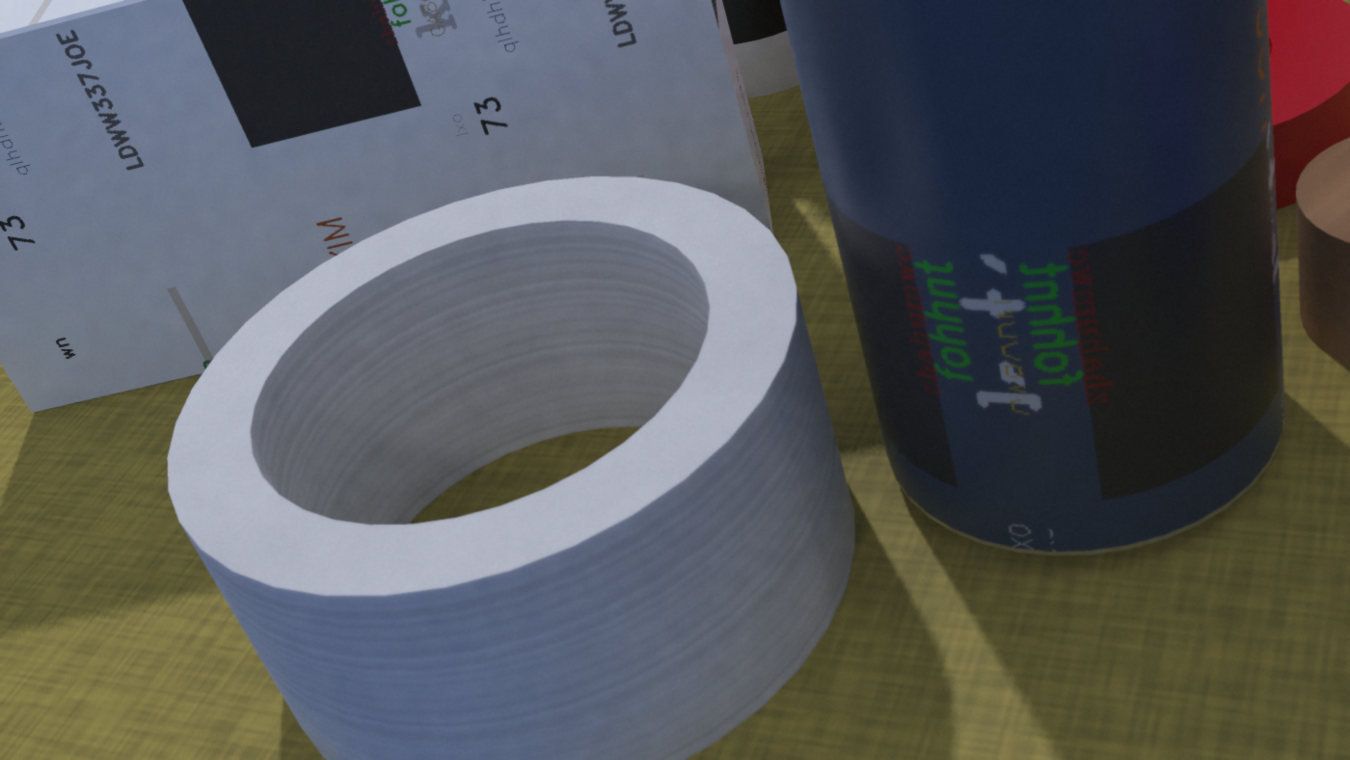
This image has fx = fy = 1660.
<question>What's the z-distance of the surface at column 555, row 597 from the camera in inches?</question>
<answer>8.9</answer>
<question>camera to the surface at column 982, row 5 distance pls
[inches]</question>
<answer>8.0</answer>
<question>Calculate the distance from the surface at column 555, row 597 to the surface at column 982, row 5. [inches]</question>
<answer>3.8</answer>
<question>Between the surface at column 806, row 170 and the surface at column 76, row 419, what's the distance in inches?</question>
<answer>6.8</answer>
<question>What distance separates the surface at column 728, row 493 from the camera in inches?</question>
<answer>9.3</answer>
